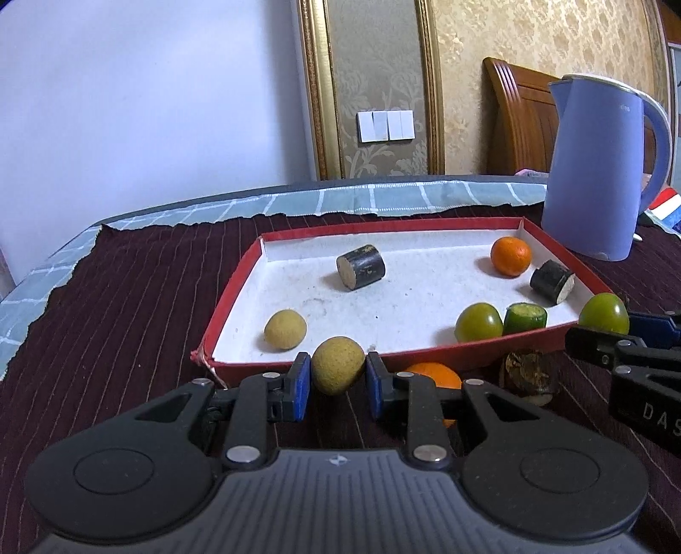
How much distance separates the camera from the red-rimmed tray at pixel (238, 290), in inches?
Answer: It's roughly 10.5 inches from the lens.
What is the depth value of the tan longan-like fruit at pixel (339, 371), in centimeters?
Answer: The depth is 13.8 centimeters.
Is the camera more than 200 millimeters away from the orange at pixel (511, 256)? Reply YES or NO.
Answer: YES
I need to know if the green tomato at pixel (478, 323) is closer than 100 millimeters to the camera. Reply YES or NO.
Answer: NO
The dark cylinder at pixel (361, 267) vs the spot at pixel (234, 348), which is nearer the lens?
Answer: The spot at pixel (234, 348) sits closer.
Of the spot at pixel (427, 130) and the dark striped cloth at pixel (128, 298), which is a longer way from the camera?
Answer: The spot at pixel (427, 130) is farther.
